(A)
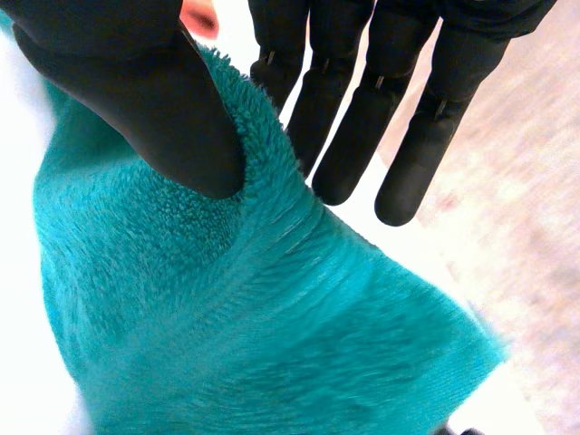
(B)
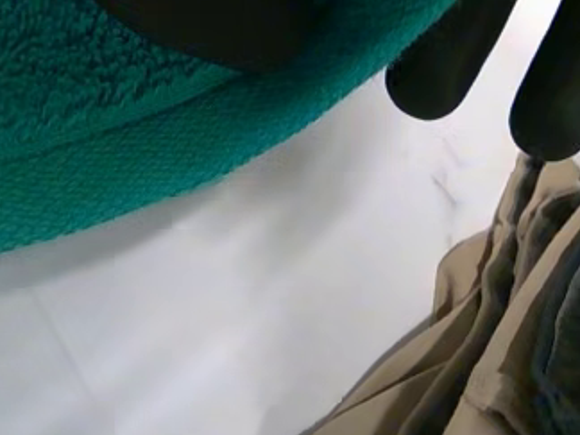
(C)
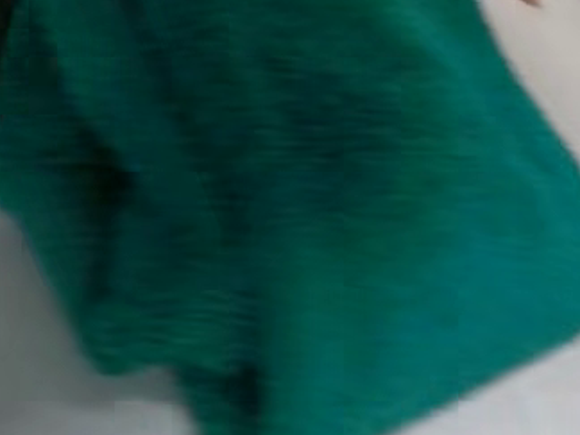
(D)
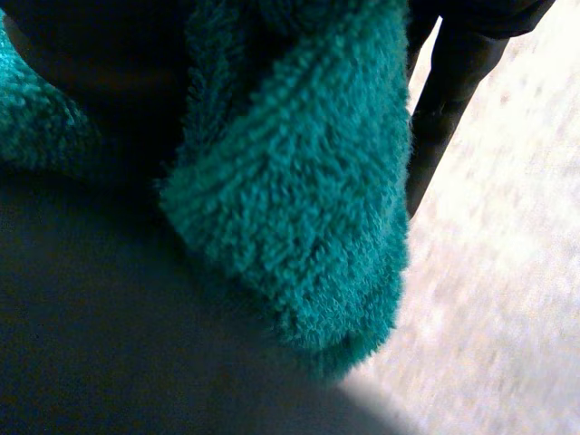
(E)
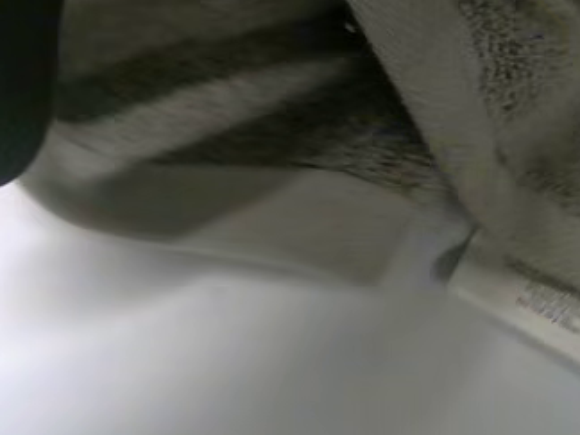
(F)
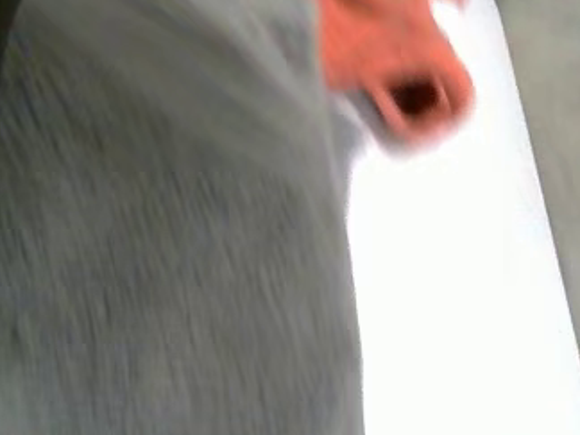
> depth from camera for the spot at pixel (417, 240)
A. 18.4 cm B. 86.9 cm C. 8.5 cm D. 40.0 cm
D
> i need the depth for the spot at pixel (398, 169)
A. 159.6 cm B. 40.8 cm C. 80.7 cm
B
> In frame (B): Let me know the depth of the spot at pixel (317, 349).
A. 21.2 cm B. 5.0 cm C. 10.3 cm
A
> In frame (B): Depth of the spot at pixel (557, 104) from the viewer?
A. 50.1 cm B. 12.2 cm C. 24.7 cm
B
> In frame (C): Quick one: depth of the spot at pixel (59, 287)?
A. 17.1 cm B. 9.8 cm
A
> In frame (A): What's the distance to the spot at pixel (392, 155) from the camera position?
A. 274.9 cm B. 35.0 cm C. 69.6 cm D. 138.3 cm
C
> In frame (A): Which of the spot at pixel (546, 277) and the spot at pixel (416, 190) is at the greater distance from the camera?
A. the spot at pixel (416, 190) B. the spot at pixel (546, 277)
B
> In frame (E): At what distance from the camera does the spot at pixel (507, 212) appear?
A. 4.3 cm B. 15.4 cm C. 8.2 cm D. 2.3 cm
B
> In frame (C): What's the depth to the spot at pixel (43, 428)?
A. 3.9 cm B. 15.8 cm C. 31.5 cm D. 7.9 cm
B
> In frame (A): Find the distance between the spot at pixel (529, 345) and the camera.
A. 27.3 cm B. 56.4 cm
B
